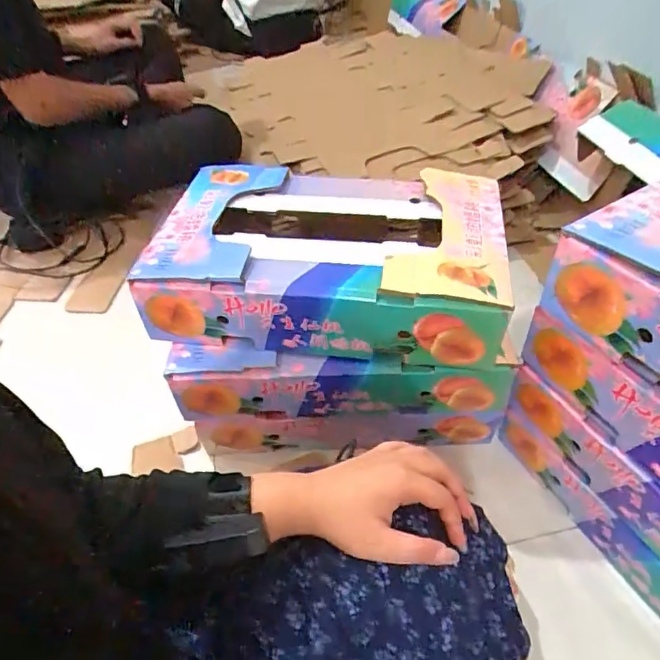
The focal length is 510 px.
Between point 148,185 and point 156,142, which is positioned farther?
point 148,185

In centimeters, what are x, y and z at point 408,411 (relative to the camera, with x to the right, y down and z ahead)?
(9.8, 10.1, 63.0)

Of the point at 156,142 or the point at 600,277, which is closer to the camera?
the point at 600,277

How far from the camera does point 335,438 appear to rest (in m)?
0.677

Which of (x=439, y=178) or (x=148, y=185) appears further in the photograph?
(x=148, y=185)

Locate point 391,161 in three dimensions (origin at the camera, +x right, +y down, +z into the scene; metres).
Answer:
(0.118, -0.325, 0.983)

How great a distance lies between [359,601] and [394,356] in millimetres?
249

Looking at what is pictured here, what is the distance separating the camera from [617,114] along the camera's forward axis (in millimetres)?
808

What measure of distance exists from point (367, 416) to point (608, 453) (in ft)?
0.870

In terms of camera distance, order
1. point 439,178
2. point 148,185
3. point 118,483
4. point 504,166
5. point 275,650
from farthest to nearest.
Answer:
point 148,185 → point 504,166 → point 439,178 → point 118,483 → point 275,650

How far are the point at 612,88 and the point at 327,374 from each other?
83.3cm

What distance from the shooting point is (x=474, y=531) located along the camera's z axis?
1.423 feet

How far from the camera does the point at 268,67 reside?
1.289 meters

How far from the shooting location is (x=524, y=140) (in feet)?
3.261

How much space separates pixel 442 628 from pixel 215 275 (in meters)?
0.377

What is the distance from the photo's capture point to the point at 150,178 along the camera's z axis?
1154 millimetres

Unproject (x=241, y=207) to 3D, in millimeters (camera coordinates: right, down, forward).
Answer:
(-111, -153, 636)

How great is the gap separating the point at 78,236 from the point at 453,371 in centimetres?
79.3

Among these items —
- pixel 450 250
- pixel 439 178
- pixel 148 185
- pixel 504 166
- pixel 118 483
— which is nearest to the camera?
pixel 118 483

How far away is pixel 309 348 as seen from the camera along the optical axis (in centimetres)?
56.7

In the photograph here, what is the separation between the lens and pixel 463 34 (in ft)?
4.092

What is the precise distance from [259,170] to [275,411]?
1.058 ft

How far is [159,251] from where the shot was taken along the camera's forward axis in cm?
56.5
